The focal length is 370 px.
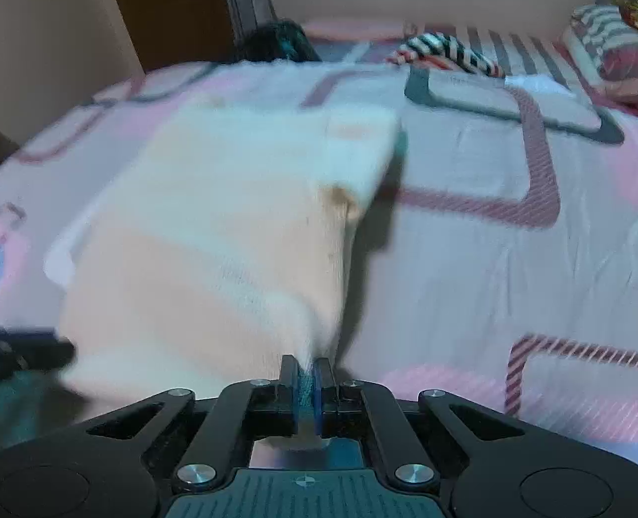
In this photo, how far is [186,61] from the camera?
2.087 metres

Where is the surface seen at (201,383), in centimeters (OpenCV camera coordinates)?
(-4.9, 5.2, 14.4)

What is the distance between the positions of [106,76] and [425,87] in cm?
256.0

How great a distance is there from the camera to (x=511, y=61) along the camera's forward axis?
1.120 m

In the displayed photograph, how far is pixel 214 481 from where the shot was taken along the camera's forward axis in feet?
0.172

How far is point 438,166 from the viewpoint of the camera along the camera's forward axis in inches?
10.66

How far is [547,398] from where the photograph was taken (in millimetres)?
144

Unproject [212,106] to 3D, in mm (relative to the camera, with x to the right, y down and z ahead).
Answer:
(-97, -142, 313)

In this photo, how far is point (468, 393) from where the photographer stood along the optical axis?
0.504 ft

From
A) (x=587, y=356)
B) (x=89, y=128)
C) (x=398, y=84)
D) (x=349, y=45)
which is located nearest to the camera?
(x=587, y=356)

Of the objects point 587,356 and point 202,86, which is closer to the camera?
point 587,356

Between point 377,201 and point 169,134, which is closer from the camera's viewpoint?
point 377,201

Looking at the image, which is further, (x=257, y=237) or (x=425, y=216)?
(x=425, y=216)

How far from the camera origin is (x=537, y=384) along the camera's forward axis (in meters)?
0.150

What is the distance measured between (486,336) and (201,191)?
18.7 cm

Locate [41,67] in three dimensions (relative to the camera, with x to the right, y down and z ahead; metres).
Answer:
(-1.668, -1.201, 1.565)

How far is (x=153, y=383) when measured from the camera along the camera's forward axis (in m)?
0.143

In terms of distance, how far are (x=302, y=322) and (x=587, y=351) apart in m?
0.151

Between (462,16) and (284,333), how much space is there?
1929 millimetres

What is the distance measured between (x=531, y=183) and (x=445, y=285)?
0.421 feet

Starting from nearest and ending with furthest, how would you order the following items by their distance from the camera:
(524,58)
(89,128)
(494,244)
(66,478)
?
(66,478) → (494,244) → (89,128) → (524,58)

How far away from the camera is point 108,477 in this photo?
0.048 metres

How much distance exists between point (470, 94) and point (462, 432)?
386 mm
